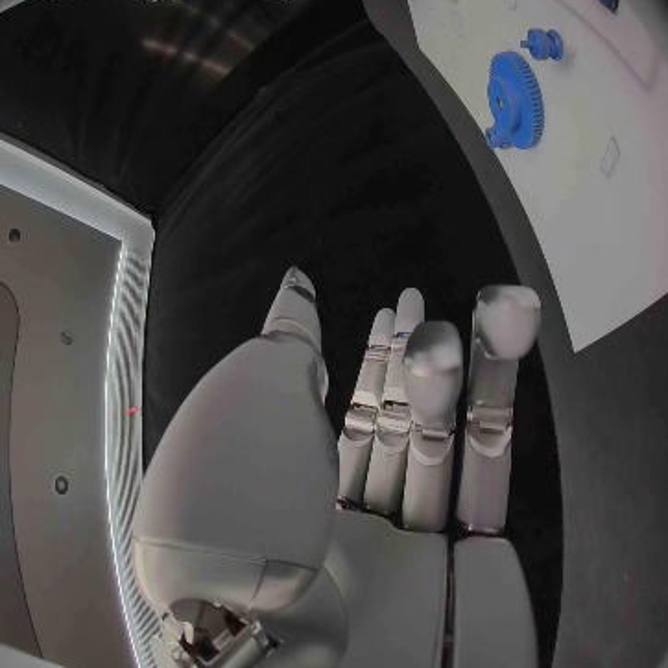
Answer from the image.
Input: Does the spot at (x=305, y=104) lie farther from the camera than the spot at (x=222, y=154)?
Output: No.
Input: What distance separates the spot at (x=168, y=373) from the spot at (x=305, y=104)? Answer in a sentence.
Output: The segment joining the spot at (x=168, y=373) and the spot at (x=305, y=104) has a length of 40.4 in.
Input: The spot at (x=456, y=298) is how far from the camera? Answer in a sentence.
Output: Relative to the camera, the spot at (x=456, y=298) sits at a depth of 17.3 in.
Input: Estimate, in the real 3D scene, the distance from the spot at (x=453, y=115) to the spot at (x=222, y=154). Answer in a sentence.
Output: The Euclidean distance from the spot at (x=453, y=115) to the spot at (x=222, y=154) measures 43.5 in.
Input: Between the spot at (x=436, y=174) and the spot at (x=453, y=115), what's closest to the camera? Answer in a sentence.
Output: Measured from the camera, the closer of the spot at (x=436, y=174) and the spot at (x=453, y=115) is the spot at (x=453, y=115).
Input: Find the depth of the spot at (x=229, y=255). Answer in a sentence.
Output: Along the camera's viewing axis, the spot at (x=229, y=255) is 31.2 in out.
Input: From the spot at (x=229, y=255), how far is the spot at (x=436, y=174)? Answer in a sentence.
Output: distance from the spot at (x=229, y=255) to the spot at (x=436, y=174) is roughly 26.1 in
